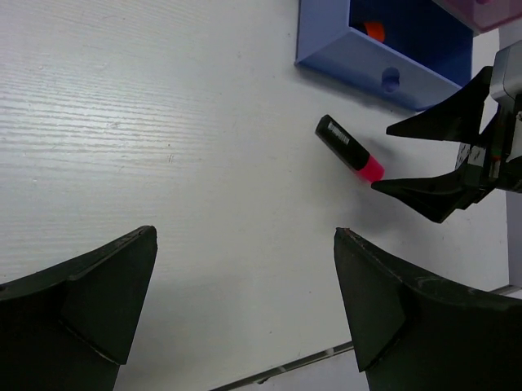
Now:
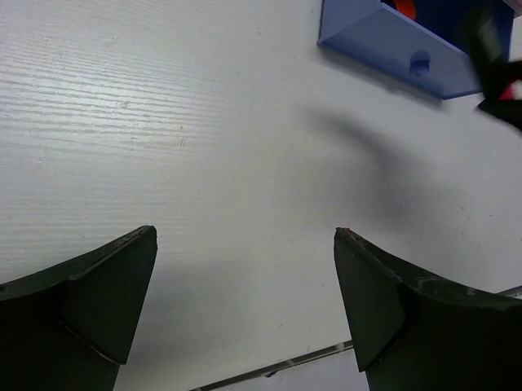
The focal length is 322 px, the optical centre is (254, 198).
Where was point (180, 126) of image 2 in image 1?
[168, 144]
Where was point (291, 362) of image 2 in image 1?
[282, 368]
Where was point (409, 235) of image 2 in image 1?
[391, 241]
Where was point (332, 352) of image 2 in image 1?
[322, 357]
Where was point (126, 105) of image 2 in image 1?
[116, 126]
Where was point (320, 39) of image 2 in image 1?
[297, 60]
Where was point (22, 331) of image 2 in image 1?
on the gripper
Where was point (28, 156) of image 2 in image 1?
[24, 176]
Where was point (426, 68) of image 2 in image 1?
[397, 83]
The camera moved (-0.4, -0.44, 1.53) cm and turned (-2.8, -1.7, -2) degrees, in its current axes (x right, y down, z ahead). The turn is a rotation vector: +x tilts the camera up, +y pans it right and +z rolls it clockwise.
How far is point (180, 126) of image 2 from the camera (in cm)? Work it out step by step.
In image 1: (168, 144)
Lens distortion: small
Without the rotation = (168, 144) rotated by (2.8, 1.7, 2) degrees = (180, 125)
Shift in y = 125 − 126 = -1 px, too small to triangulate
Depth by eye ≈ 24.8 cm
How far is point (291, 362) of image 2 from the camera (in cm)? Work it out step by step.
In image 1: (282, 368)
Lens distortion: small
Without the rotation = (282, 368) rotated by (2.8, 1.7, 2) degrees = (285, 350)
Shift in y = 350 − 362 = -12 px
Pixels from centre = 350 − 198 = 152 px
Depth = (focal length × move down − pixels from centre × move ahead) ÷ shift = (322 × (-0.44) − 152 × 1.53) ÷ (-12) = (-141.68 − 232.56) ÷ (-12) = -374.24 ÷ (-12) = 31.2 cm
